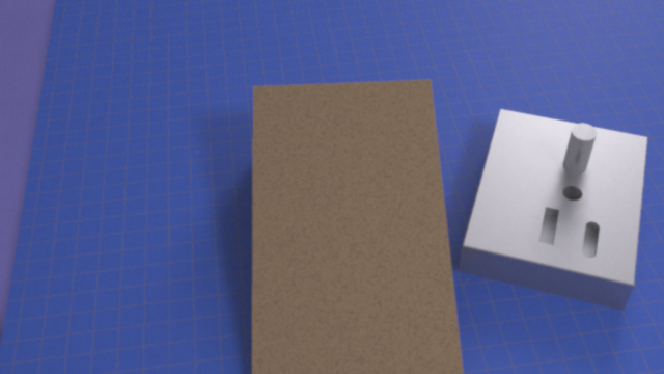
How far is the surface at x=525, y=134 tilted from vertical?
90°
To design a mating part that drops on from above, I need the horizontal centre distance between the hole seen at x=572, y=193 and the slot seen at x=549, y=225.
2.6 cm
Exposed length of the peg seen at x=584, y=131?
2.4 cm
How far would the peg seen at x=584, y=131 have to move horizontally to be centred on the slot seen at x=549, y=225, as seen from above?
4.4 cm
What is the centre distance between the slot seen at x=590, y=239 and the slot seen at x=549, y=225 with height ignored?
2.0 cm
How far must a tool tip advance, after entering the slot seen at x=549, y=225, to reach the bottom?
0.5 cm
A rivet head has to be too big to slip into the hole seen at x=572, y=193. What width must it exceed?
1.0 cm
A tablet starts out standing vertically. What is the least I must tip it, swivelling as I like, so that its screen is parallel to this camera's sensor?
47°
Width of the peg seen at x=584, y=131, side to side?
1.2 cm
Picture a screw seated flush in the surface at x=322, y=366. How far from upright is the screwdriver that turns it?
16°
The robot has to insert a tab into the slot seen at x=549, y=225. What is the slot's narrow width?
0.7 cm
